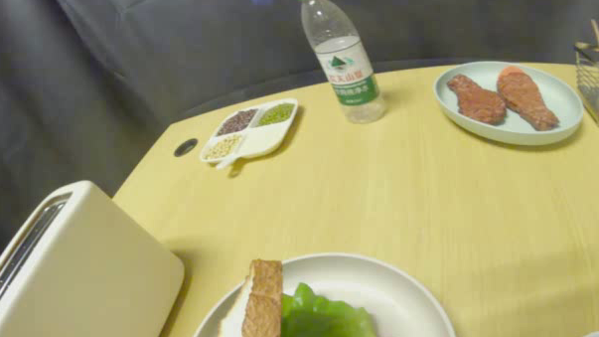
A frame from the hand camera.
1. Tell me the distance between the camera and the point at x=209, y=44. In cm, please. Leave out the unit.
65.4
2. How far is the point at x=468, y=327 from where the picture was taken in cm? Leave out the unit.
18.4
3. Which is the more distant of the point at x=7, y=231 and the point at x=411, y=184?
point at x=7, y=231
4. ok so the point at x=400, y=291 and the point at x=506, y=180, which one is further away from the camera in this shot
point at x=506, y=180
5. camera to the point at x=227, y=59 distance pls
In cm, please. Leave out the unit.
67.8
